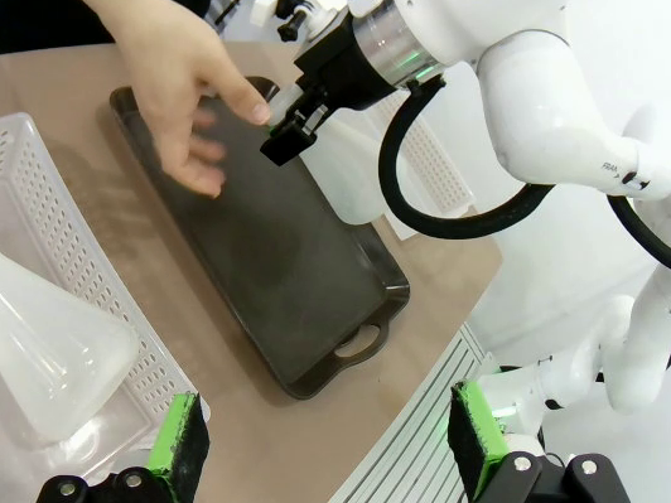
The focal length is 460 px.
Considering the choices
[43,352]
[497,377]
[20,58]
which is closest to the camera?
[43,352]

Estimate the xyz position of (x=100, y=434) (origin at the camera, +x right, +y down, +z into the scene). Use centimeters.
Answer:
(-18.4, 14.4, 30.7)

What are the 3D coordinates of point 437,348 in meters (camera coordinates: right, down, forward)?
(0.155, 0.146, 0.670)

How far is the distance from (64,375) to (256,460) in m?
0.214

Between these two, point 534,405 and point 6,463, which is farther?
point 534,405

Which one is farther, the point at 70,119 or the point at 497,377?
the point at 497,377

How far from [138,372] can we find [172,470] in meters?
0.260

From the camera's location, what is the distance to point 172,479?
3.72 inches

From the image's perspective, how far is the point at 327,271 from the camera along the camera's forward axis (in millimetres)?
576

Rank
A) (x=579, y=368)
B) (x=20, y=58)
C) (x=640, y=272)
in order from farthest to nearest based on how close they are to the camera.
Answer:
1. (x=640, y=272)
2. (x=579, y=368)
3. (x=20, y=58)

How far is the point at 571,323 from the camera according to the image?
4.380 ft

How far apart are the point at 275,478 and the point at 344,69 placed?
37.9 cm

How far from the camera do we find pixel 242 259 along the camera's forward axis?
491mm

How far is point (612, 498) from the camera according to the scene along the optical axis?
3.00 inches

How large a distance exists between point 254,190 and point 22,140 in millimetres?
292

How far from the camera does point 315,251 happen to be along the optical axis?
579 millimetres

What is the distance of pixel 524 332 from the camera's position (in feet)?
4.709

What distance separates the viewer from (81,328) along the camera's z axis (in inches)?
10.37

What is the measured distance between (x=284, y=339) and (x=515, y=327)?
1.188m

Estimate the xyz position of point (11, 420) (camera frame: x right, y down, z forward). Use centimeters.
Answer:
(-23.8, 12.4, 26.1)

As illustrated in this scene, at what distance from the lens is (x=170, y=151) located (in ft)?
1.092

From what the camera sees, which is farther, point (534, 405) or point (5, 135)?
point (534, 405)

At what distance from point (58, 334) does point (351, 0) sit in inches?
13.69
